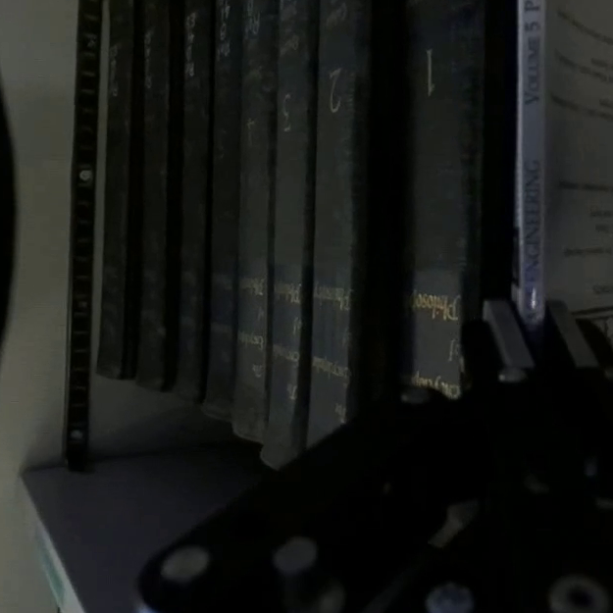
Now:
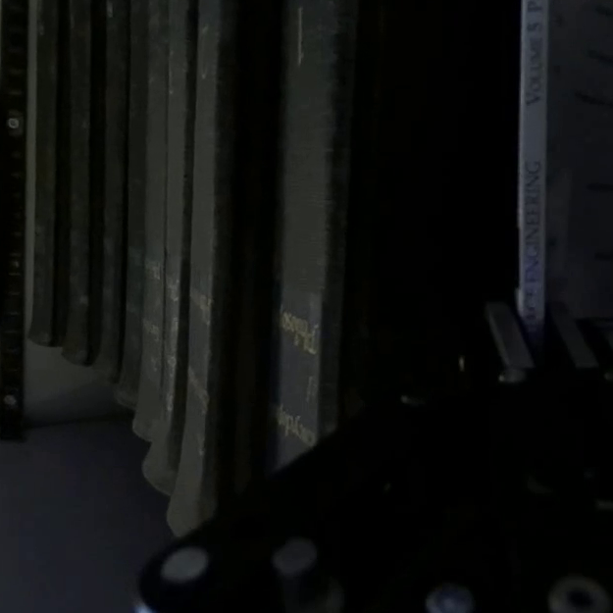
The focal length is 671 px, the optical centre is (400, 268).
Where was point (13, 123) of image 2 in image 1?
[84, 175]
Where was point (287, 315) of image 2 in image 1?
[422, 295]
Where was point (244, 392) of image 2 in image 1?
[380, 366]
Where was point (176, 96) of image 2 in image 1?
[293, 131]
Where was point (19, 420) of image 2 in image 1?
[85, 453]
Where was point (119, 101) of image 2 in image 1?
[201, 148]
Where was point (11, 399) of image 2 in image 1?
[77, 434]
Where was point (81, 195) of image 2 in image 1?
[158, 235]
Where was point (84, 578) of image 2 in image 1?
hidden
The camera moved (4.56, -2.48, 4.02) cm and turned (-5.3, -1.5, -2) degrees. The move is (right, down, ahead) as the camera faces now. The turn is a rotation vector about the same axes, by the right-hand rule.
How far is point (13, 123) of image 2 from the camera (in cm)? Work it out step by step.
In image 1: (84, 175)
Lens distortion: small
With the camera's turn undone = (84, 175) rotated by (5.3, 1.5, 2) degrees = (104, 101)
Shift in x = 104 - 13 = 91 px
Pixels from centre = 104 - 400 = -296 px
Depth = (focal length × move right - pixels from centre × move ahead) / shift = (671 × 4.56 - (-296) × 4.02) / 91 = (3059.76 - (-1189.92)) / 91 = 4249.68 / 91 = 46.7 cm
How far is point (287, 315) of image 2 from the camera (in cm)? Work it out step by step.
In image 1: (422, 295)
Lens distortion: small
With the camera's turn undone = (422, 295) rotated by (5.3, 1.5, 2) degrees = (440, 234)
Shift in x = 440 - 287 = 153 px
Pixels from centre = 440 - 400 = 40 px
Depth = (focal length × move right - pixels from centre × move ahead) / shift = (671 × 4.56 - 40 × 4.02) / 153 = (3059.76 - 160.8) / 153 = 2898.96 / 153 = 18.9 cm
